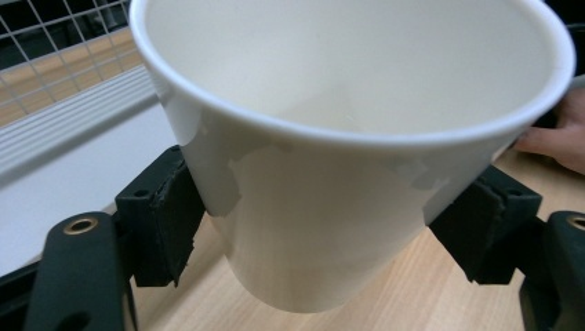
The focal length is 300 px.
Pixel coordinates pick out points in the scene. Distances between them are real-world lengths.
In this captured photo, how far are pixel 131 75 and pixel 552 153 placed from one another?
16.91 inches

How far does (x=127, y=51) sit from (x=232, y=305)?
13.92 inches

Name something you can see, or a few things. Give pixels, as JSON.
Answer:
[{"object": "cup wall", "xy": [331, 228]}]

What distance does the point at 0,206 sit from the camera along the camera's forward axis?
216mm

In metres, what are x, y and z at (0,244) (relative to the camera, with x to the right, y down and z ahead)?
(-0.194, 0.053, 0.198)

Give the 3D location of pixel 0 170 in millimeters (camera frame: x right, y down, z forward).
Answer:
(-230, 4, 235)

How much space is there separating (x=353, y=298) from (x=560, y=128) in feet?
0.78

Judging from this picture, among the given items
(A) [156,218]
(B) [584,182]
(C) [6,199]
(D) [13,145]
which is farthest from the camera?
(B) [584,182]

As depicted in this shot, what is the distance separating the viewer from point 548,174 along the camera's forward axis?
0.948 feet

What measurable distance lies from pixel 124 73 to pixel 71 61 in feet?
0.31

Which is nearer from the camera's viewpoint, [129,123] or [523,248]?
[523,248]

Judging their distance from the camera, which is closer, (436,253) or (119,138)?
(436,253)

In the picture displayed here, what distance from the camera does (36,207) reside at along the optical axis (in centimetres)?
21.7

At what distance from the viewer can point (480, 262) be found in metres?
0.07

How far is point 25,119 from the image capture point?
27.9 centimetres

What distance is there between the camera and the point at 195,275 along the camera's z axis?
206 mm

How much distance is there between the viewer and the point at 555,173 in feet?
0.95

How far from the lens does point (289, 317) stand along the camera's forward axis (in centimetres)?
19.1
